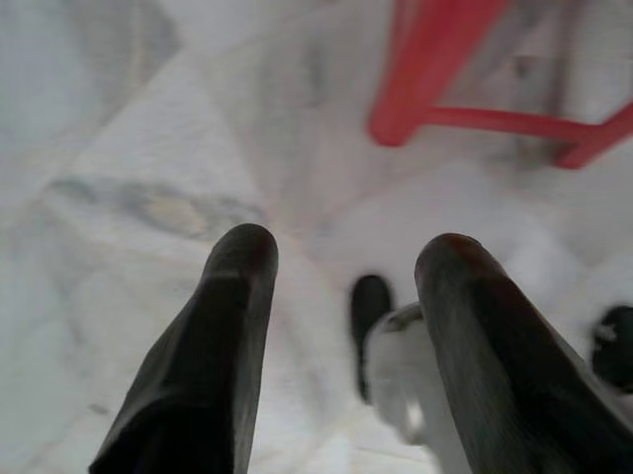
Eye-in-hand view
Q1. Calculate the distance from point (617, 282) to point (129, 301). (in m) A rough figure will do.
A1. ~0.77m

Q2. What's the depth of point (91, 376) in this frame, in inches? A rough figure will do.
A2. ~26in

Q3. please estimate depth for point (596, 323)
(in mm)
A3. ~604mm

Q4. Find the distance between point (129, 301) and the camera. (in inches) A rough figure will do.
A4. ~26in

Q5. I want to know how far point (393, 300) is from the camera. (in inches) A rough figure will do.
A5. ~24in

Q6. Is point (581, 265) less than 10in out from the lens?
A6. no

